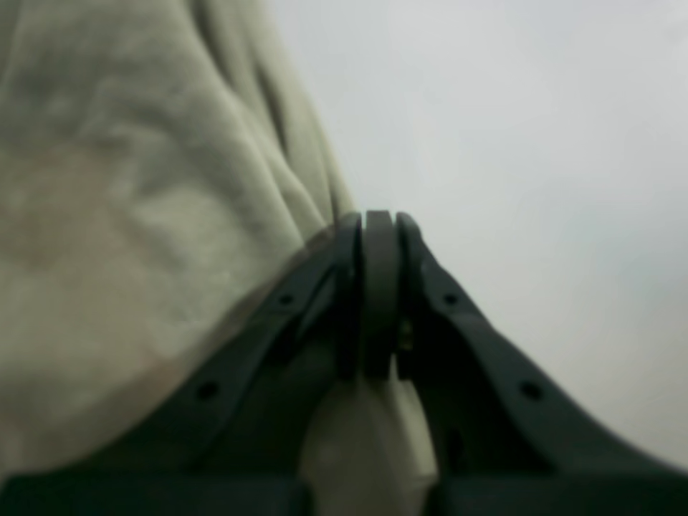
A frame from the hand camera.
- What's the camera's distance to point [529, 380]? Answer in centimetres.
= 6.2
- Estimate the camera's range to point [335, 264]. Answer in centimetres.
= 9.4
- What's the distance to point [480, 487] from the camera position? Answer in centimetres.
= 3.9
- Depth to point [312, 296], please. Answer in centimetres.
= 8.7
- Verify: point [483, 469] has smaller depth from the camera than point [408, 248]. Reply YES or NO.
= YES
